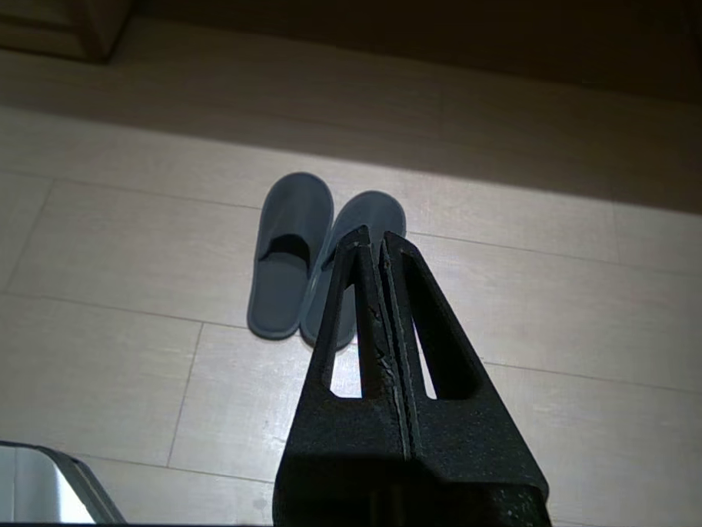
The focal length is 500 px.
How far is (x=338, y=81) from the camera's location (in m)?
0.922

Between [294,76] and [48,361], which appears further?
[294,76]

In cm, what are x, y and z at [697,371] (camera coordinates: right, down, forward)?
(51.8, 16.2, 75.2)

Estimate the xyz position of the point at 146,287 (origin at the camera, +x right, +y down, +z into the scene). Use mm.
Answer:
(-297, 34, 715)

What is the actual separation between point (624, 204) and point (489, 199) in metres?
0.243

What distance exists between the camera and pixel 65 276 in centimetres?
70.8

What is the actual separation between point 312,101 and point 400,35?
0.819ft

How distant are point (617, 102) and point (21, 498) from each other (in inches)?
43.04

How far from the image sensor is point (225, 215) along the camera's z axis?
77.9 centimetres

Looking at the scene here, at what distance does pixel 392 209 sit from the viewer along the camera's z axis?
2.561 ft

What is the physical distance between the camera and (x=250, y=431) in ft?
2.126

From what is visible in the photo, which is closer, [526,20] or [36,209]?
[36,209]

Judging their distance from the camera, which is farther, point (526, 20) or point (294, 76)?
point (526, 20)

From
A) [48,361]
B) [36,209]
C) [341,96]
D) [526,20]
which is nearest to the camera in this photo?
[48,361]

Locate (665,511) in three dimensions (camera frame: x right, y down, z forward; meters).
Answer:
(0.416, 0.329, 0.663)

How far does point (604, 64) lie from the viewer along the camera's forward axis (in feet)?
3.324

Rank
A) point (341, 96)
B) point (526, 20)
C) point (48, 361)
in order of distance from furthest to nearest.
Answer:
point (526, 20) → point (341, 96) → point (48, 361)

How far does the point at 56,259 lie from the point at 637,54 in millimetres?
1157

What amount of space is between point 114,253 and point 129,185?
12.0cm

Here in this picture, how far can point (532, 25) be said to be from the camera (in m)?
1.042

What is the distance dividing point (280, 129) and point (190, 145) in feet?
0.507

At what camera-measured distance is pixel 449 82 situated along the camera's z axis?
3.112ft

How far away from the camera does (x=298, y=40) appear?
0.954m
